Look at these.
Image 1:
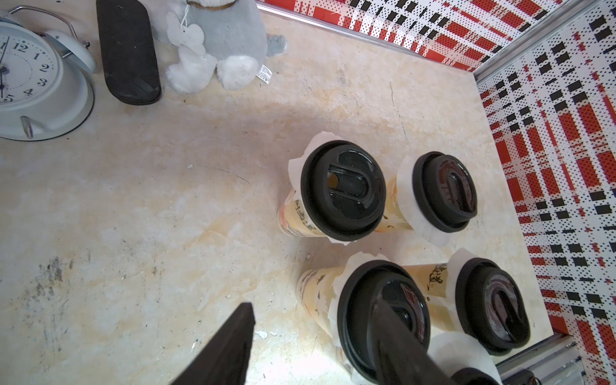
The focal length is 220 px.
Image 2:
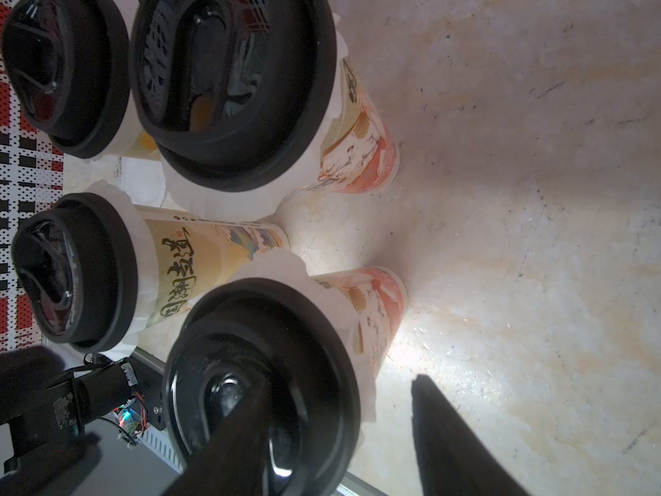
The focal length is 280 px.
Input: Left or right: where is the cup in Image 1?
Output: Right
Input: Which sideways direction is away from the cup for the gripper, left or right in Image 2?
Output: Right
